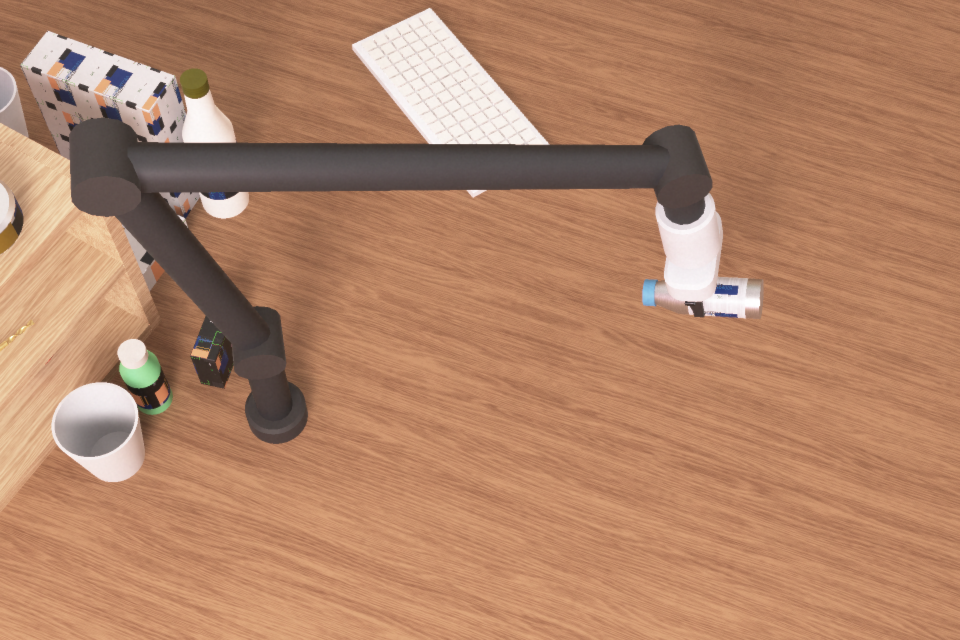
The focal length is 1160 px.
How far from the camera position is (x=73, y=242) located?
128.0 centimetres

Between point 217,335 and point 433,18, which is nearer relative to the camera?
point 217,335

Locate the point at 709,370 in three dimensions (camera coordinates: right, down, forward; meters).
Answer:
(0.276, 0.061, 1.402)

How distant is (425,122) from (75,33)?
518 mm

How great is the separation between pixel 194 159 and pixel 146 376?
0.43 metres

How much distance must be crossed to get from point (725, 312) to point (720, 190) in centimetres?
31.2

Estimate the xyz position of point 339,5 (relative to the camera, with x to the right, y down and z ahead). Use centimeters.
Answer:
(-20.2, -45.1, 167.2)

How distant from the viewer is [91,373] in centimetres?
135.3

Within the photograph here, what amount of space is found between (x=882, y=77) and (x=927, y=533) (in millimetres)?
672

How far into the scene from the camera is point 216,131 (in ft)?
4.45

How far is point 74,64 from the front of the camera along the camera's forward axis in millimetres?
1325

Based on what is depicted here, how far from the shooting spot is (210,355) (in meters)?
1.31

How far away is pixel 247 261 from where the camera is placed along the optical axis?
145.5 cm

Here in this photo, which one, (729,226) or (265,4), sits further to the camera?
(265,4)

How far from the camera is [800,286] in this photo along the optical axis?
4.806 feet

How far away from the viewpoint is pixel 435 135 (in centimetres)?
154.5

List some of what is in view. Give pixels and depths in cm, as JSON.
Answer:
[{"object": "cup", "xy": [100, 430], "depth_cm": 131.9}]

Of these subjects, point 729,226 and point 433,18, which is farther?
point 433,18
